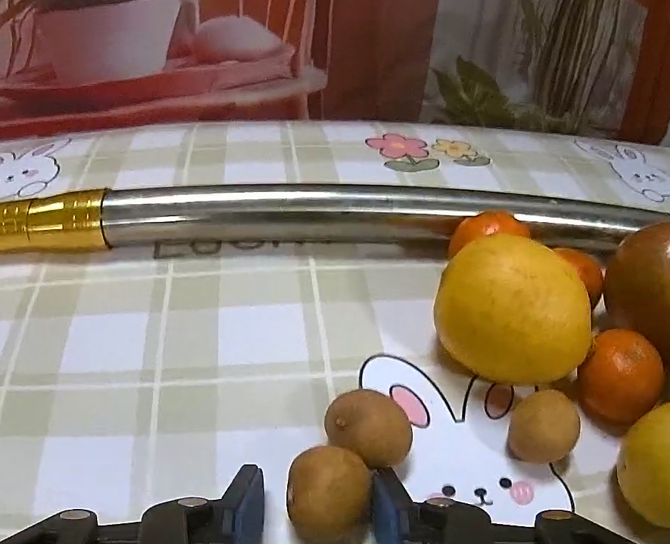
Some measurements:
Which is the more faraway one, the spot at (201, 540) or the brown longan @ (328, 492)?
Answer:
That would be the brown longan @ (328, 492).
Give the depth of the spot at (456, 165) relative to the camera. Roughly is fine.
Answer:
13 inches or so.
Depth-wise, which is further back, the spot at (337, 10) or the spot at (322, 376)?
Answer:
The farther one is the spot at (337, 10).
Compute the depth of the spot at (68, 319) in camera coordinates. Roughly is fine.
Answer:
Roughly 8 inches.
